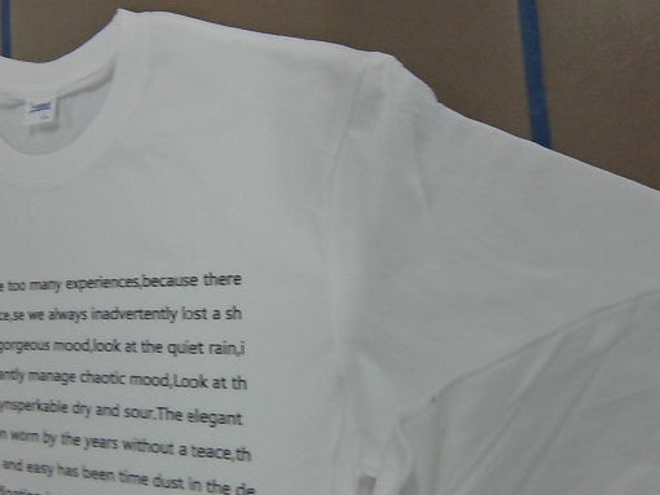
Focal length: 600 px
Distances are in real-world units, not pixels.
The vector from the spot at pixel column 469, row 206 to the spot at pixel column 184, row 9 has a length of 250 mm.
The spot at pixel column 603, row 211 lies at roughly 312 mm from the camera.
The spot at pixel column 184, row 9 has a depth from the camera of 424 mm.
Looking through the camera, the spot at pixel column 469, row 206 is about 331 mm away.
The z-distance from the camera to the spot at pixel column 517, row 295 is 314 mm.
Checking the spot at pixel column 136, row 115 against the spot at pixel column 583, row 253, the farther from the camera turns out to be the spot at pixel column 136, row 115.
